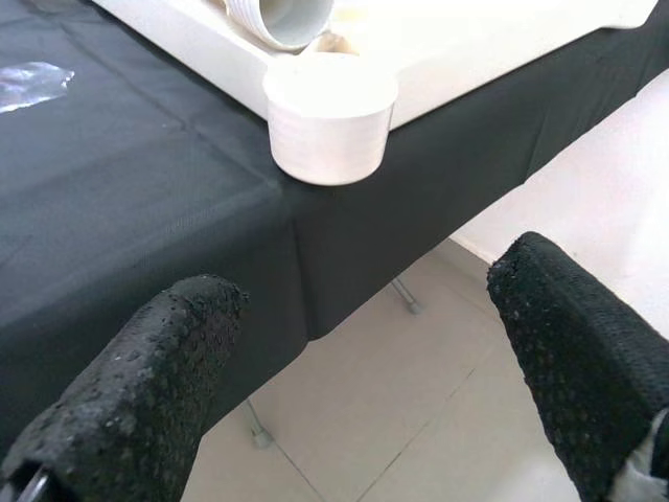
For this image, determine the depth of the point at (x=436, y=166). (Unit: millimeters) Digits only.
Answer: 254
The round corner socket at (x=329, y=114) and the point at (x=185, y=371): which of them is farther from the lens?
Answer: round corner socket at (x=329, y=114)
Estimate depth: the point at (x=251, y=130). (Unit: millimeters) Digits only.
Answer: 217
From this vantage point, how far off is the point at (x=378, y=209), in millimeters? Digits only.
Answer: 234
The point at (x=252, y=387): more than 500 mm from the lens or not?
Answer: No
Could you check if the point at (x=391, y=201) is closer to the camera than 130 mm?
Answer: No
